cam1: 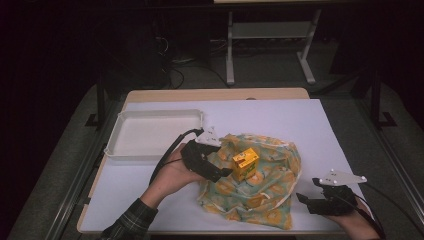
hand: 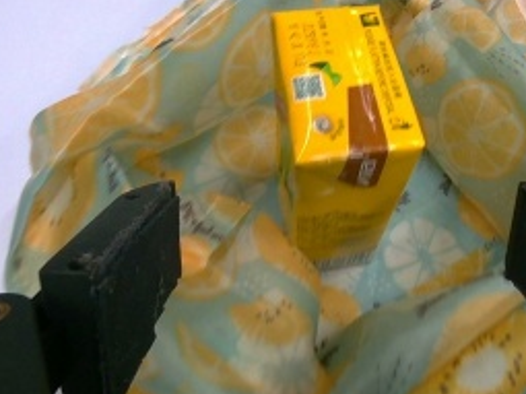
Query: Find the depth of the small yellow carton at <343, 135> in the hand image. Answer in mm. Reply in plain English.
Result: Along the camera's viewing axis, the small yellow carton at <343, 135> in the hand image is 132 mm out.
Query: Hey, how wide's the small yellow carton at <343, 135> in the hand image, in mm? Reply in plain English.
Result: The real-world width of the small yellow carton at <343, 135> in the hand image is close to 39 mm.
